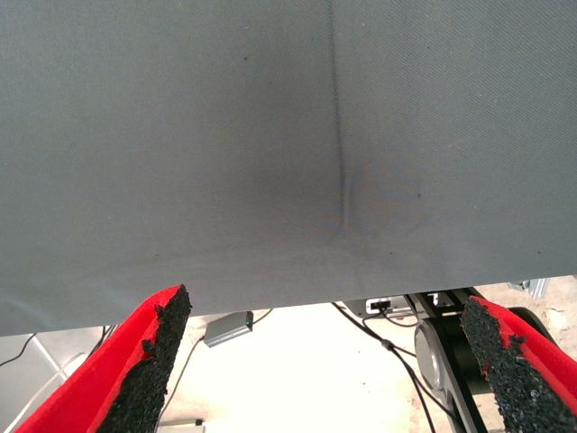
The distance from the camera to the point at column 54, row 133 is 0.191 metres.
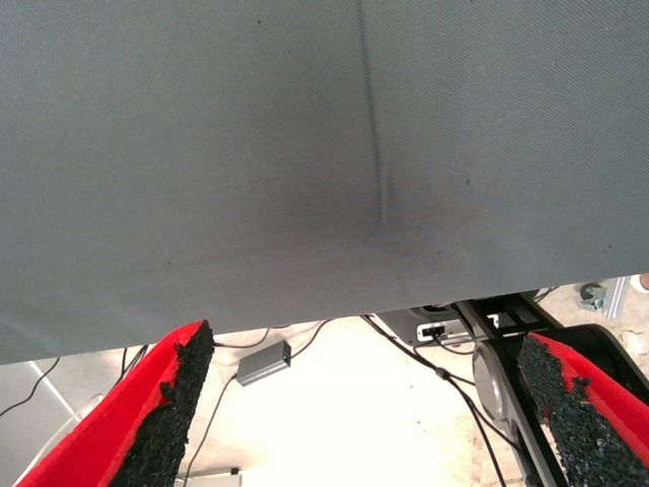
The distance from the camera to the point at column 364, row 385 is 1.570 metres.
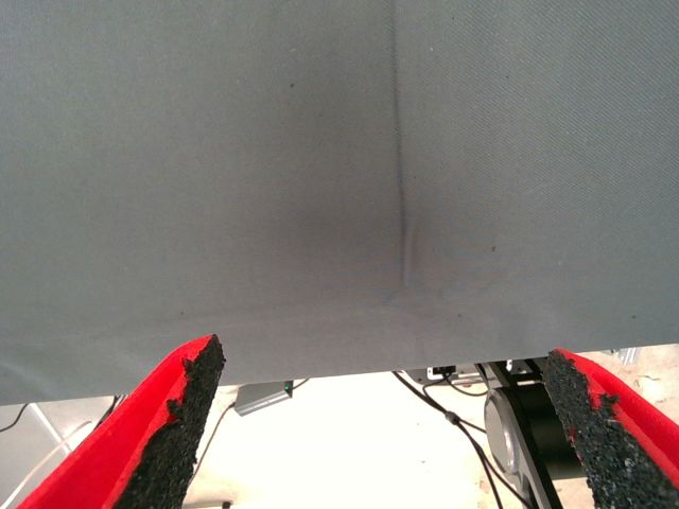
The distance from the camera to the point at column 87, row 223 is 0.203 metres.
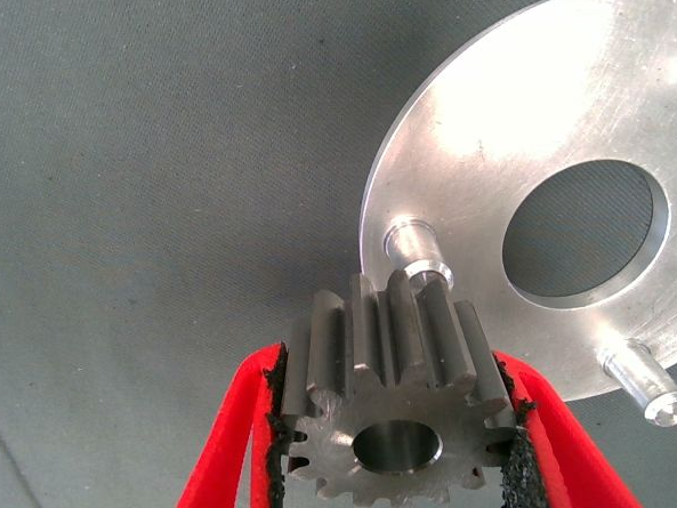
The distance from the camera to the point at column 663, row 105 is 0.118 metres.
